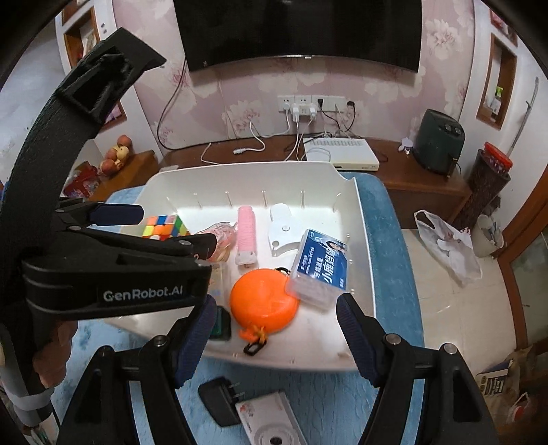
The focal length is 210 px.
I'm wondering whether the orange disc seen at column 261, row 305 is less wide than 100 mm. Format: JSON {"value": true}
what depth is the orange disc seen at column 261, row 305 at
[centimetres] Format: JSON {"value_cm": 20.9}
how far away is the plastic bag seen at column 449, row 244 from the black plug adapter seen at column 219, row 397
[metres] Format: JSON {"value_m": 1.294}
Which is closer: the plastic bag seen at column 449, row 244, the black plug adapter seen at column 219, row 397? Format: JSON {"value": "black plug adapter"}
